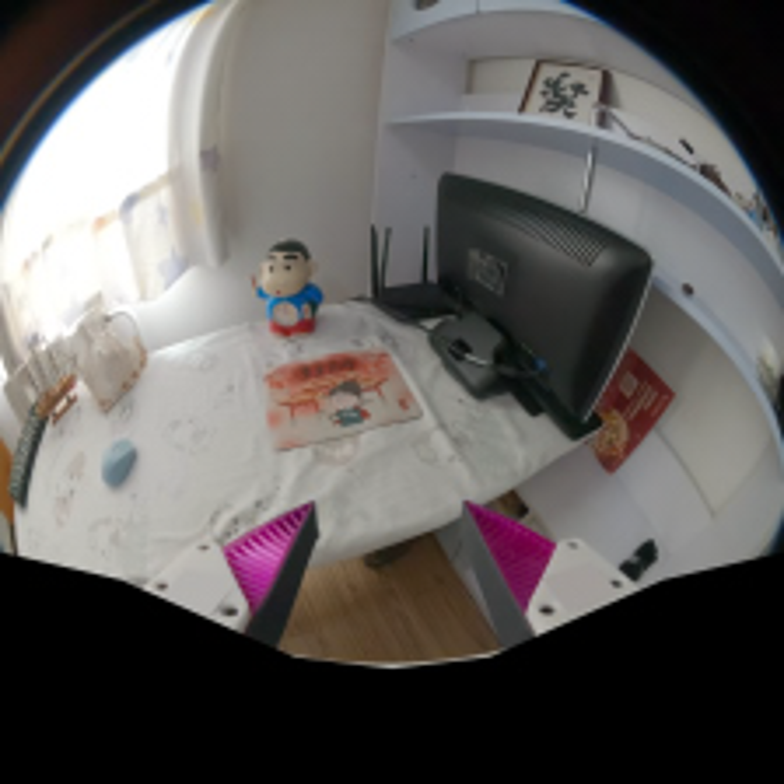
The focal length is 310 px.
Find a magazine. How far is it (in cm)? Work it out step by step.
Location: (344, 393)
Endpoints: (269, 410), (402, 383)
Size in the image = √((402 - 269)² + (410 - 383)²) = 136 px
Physical size ≈ 25.5 cm
Depth = focal length × physical size / size in the image = 310 × 25.5 / 136 = 58.1 cm
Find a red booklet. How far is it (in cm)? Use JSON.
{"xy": [631, 414], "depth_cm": 53.4}
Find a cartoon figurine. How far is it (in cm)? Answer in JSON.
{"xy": [295, 288], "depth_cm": 58.1}
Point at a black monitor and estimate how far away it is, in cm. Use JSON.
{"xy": [533, 274], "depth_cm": 41.2}
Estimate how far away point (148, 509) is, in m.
0.335
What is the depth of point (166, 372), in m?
0.557
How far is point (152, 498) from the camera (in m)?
0.350
